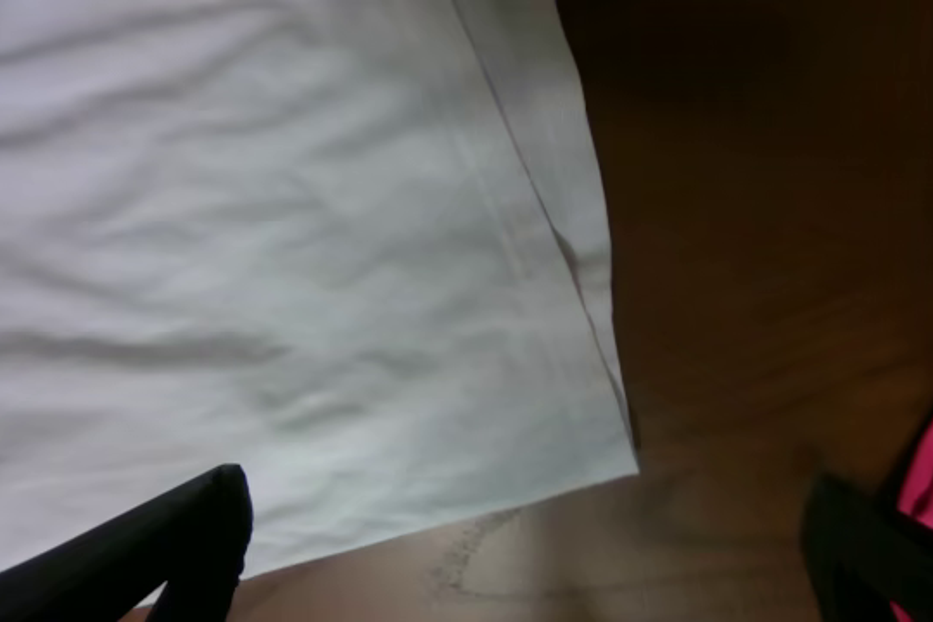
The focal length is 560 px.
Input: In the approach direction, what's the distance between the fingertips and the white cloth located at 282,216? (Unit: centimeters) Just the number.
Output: 14.1
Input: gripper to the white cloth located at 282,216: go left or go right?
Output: left
